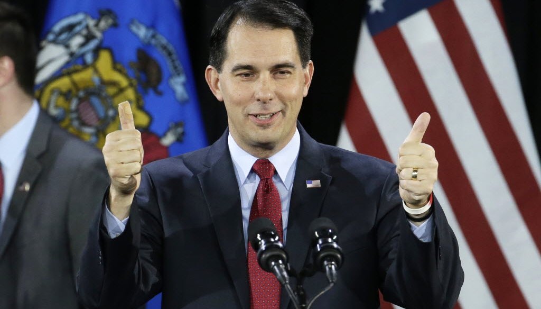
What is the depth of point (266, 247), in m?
9.709
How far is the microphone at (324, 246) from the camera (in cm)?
971.6
